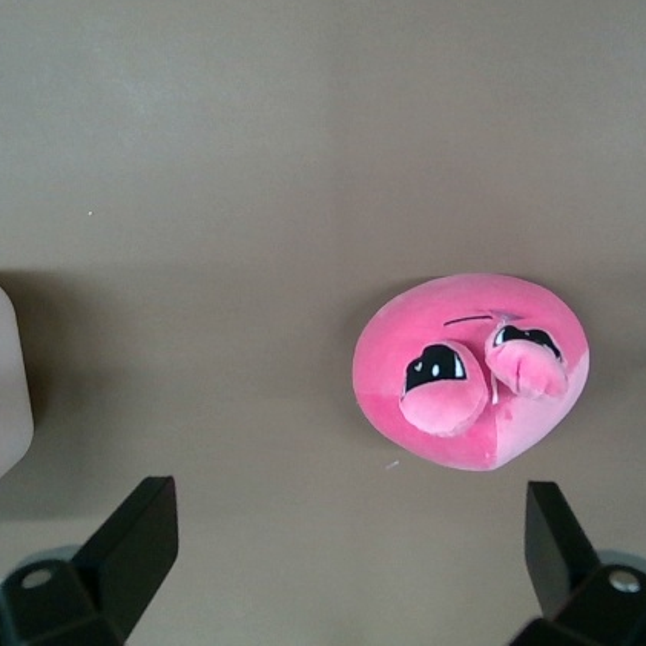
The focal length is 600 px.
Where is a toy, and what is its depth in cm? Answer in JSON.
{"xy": [470, 365], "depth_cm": 37.0}
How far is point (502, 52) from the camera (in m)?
0.495
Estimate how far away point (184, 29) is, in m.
0.503
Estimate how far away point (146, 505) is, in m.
0.135
